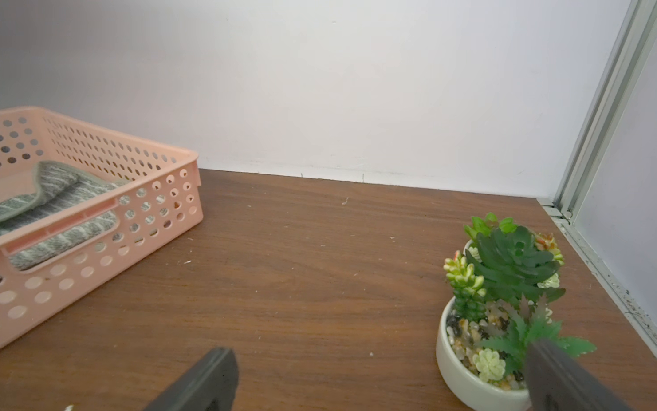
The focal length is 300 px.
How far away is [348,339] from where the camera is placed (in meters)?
0.268

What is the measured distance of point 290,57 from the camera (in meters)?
0.433

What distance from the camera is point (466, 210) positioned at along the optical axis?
1.430 feet

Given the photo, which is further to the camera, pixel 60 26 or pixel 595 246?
pixel 60 26

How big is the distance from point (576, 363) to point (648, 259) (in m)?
0.417

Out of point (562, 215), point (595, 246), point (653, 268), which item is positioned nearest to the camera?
point (653, 268)

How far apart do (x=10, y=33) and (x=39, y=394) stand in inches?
20.38

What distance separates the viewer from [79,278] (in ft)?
0.952

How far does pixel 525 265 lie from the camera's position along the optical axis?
202 mm

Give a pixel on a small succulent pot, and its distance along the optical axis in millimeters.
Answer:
(479, 382), 189 millimeters

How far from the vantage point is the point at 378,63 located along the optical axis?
415 millimetres

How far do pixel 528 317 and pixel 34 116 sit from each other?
689 mm

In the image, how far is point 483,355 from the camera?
0.602 ft

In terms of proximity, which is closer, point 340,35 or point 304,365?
point 304,365

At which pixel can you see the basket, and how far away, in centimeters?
[69,281], 28.4 centimeters

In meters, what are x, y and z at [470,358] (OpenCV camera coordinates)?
(0.102, 0.101, 0.206)

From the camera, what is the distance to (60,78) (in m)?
0.519

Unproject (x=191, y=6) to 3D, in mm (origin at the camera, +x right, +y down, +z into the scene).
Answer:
(-185, -256, 426)

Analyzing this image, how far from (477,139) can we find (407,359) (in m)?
0.339
